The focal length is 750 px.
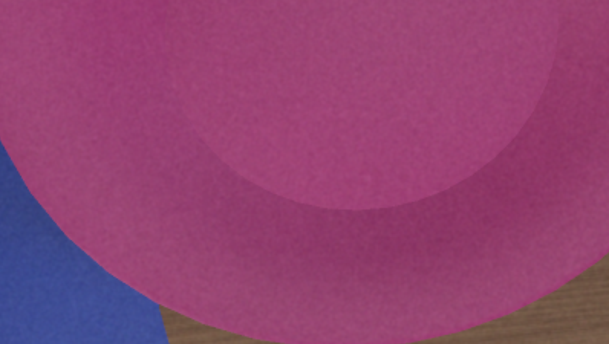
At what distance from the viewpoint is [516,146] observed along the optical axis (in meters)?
0.208

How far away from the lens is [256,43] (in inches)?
7.52

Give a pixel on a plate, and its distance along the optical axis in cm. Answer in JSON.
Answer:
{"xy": [354, 38], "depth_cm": 19.1}

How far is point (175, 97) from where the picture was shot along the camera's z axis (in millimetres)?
199

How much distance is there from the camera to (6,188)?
22.0cm

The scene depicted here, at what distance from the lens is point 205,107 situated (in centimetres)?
20.1

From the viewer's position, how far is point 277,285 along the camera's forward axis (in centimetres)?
22.2
